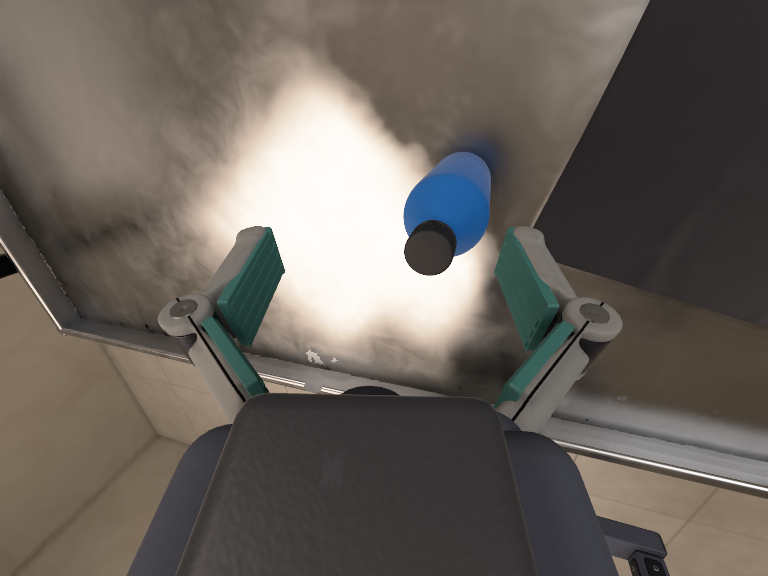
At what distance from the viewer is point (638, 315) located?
14.91 inches

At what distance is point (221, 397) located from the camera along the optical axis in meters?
0.082

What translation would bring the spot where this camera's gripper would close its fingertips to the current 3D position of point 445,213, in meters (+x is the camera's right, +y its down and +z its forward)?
(0.039, -0.033, 0.071)

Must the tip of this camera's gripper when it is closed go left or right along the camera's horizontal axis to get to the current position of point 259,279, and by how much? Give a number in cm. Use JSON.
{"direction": "left", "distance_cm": 4.9}

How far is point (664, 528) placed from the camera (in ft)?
5.632

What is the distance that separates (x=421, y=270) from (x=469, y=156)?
0.189 metres

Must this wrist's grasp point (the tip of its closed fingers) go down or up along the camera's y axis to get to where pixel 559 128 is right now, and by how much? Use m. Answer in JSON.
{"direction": "up", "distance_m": 0.145}

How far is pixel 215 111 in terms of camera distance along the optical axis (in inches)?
16.31

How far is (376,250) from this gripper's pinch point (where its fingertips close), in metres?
0.311

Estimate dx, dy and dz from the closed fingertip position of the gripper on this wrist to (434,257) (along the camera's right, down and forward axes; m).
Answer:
(0.028, -0.001, 0.048)

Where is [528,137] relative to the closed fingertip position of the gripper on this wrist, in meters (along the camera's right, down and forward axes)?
(0.150, -0.142, 0.189)

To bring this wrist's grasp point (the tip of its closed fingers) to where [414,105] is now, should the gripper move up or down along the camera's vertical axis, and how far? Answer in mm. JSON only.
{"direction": "up", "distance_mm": 185}

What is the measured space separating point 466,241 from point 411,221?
0.043m

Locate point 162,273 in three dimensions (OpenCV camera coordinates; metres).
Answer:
(-0.439, -0.029, 0.611)

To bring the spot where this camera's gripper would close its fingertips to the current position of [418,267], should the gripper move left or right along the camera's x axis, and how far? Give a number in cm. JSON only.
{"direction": "right", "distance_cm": 1.9}

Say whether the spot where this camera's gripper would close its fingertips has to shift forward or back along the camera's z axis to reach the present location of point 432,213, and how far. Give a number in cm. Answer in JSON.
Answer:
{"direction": "forward", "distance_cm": 7.3}

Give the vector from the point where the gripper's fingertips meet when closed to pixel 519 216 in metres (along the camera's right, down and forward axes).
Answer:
(0.159, -0.068, 0.229)

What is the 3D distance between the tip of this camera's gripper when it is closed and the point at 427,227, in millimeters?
55

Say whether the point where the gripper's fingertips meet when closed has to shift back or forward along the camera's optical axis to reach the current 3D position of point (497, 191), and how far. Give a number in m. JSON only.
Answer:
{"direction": "forward", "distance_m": 0.223}

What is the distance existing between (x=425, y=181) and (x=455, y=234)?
5.3cm
